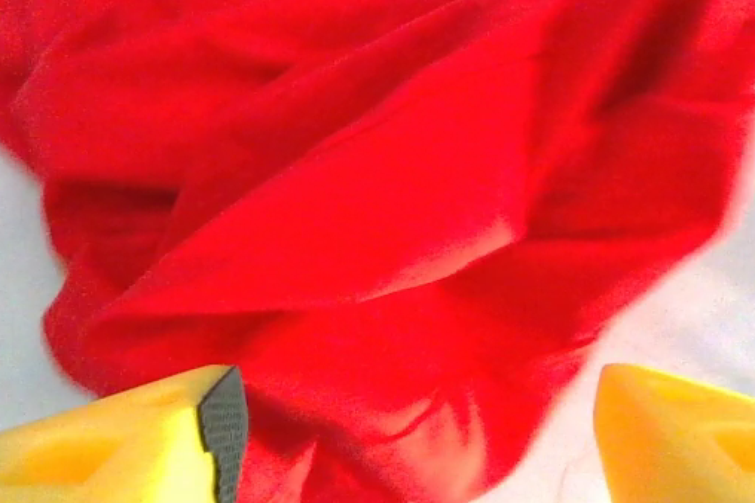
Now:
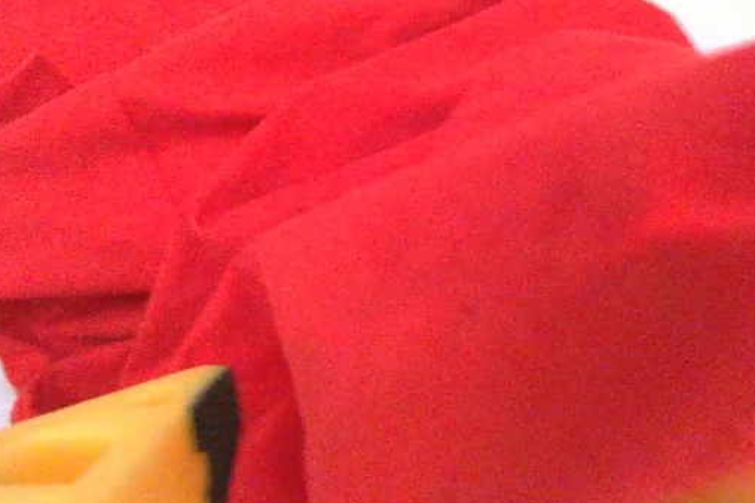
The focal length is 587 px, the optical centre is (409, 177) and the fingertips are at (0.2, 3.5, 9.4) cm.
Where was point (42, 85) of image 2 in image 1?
[120, 26]
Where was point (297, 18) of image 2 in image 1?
[319, 7]
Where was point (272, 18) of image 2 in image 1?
[300, 4]
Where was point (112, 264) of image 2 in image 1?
[156, 161]
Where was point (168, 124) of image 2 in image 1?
[218, 61]
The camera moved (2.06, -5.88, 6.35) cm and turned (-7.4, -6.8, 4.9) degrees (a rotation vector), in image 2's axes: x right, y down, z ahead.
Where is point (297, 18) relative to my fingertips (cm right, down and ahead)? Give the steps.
Match in image 1: (319, 7)
Lens distortion: small
With the camera's turn undone = (319, 7) rotated by (7.4, 6.8, -4.9) degrees = (369, -70)
Parallax in y = -70 - 18 = -88 px
Pixels from centre = -70 - 177 = -247 px
Depth = (focal length · move down - pixels from centre · move ahead) / parallax = (587 · (-5.88) - (-247) · 6.35) / (-88) = (-3451.56 - (-1568.45)) / (-88) = -1883.11 / (-88) = 21.4 cm
Right of the camera = (x - centre x) · depth / focal length = (297 - 409) · 21.4 / 587 = -4.1 cm
Down from the camera = (y - centre y) · depth / focal length = (18 - 177) · 21.4 / 587 = -5.8 cm
From the fingertips = (right, down, depth) - fingertips = (-4.1, -5.8, 21.4) - (0.2, 3.5, 9.4) = (-4.3, -9.3, 12.0) cm
Between the fingers? no
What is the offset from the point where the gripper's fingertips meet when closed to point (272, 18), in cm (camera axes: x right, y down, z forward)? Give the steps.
Match in image 1: (300, 4)
Lens distortion: small
With the camera's turn undone = (300, 4) rotated by (7.4, 6.8, -4.9) degrees = (349, -71)
Parallax in y = -71 - 18 = -89 px
Pixels from centre = -71 - 177 = -248 px
Depth = (focal length · move down - pixels from centre · move ahead) / parallax = (587 · (-5.88) - (-248) · 6.35) / (-89) = (-3451.56 - (-1574.8)) / (-89) = -1876.76 / (-89) = 21.1 cm
Right of the camera = (x - centre x) · depth / focal length = (272 - 409) · 21.1 / 587 = -4.9 cm
Down from the camera = (y - centre y) · depth / focal length = (18 - 177) · 21.1 / 587 = -5.7 cm
From the fingertips = (right, down, depth) - fingertips = (-4.9, -5.7, 21.1) - (0.2, 3.5, 9.4) = (-5.1, -9.2, 11.7) cm
Between the fingers? no
